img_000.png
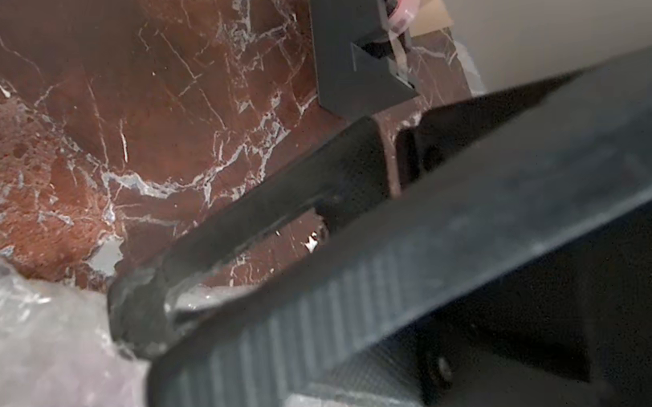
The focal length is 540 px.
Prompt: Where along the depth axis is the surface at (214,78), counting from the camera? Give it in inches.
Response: 12.4 in

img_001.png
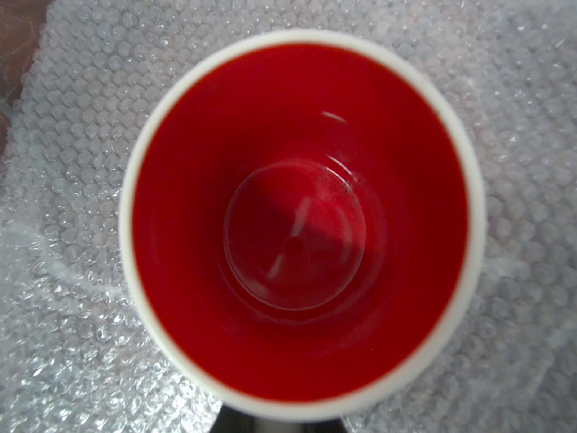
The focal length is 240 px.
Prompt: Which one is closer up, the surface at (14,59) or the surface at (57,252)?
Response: the surface at (57,252)

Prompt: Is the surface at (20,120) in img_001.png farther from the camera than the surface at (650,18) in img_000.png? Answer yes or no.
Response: yes

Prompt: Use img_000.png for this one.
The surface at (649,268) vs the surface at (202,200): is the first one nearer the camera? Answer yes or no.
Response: yes

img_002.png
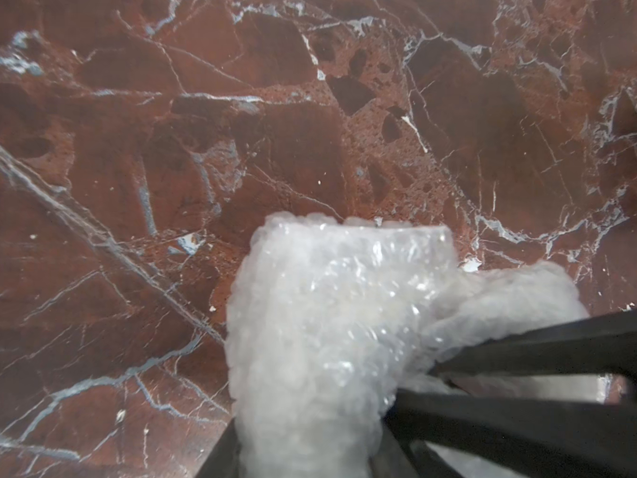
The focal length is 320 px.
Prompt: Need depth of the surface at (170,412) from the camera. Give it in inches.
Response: 5.7 in

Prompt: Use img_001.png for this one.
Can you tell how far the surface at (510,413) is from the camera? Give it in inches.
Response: 4.9 in

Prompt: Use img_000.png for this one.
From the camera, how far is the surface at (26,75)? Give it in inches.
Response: 8.2 in

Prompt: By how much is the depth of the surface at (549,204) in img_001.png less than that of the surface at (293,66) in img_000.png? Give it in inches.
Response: 9.9 in

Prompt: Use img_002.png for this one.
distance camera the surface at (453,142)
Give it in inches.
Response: 8.8 in

